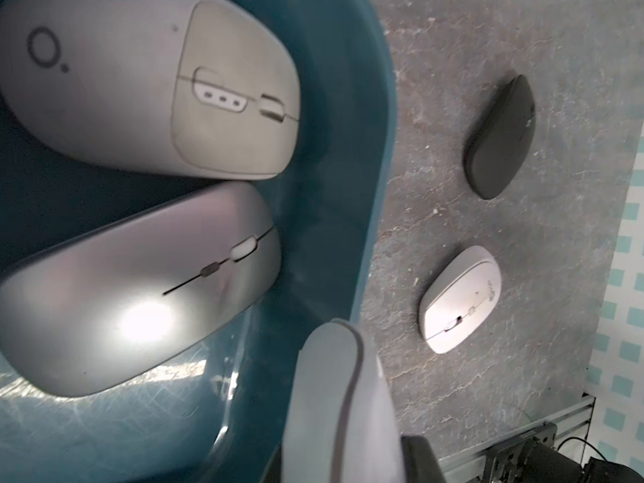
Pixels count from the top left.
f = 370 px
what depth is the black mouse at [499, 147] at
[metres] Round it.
0.31 m
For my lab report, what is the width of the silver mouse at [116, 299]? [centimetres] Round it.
5 cm
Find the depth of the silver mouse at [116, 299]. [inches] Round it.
5 in
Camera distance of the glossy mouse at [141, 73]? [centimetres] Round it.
12 cm
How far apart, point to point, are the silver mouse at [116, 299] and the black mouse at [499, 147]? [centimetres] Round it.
29 cm
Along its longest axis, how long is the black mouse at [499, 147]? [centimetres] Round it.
10 cm
